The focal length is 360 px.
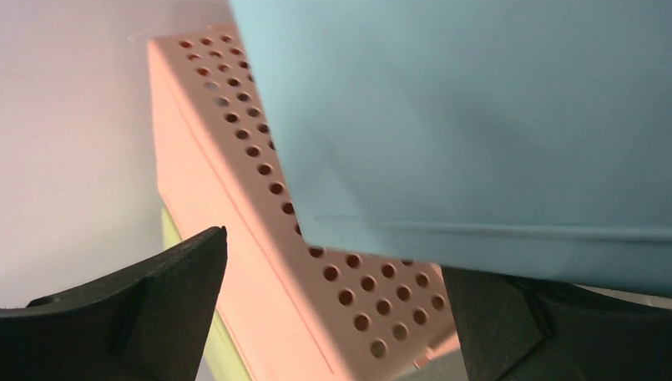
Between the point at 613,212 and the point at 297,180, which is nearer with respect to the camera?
the point at 613,212

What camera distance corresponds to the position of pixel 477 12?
7.4cm

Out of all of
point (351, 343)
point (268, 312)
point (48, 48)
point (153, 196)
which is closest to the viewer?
point (351, 343)

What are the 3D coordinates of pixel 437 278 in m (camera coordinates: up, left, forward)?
(-0.052, -0.060, 0.212)

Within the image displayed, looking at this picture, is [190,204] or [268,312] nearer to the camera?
[268,312]

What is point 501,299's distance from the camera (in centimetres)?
9.2

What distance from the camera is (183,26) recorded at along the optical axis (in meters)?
0.301

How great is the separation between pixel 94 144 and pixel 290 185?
0.981 ft

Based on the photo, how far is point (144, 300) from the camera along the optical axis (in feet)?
0.279

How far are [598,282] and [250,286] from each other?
0.683 feet

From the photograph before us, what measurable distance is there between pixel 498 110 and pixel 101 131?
375mm

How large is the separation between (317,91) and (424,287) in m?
0.138

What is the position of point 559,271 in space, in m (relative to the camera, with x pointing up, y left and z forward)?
(-0.017, -0.049, 0.077)

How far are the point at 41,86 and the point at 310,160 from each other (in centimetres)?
27.3

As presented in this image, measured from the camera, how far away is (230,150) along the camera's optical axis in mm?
220

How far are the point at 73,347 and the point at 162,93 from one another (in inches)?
9.21

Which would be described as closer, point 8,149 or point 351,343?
point 351,343

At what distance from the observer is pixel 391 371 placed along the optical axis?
0.179 metres

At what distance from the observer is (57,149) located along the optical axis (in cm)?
33.4

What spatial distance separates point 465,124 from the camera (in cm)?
8.4

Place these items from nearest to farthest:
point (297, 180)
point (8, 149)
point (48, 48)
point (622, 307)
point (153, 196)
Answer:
1. point (622, 307)
2. point (297, 180)
3. point (48, 48)
4. point (8, 149)
5. point (153, 196)

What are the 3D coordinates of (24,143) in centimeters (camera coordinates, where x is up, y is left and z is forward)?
(4.1, 27.1, 31.2)

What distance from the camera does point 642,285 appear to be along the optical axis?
66 millimetres
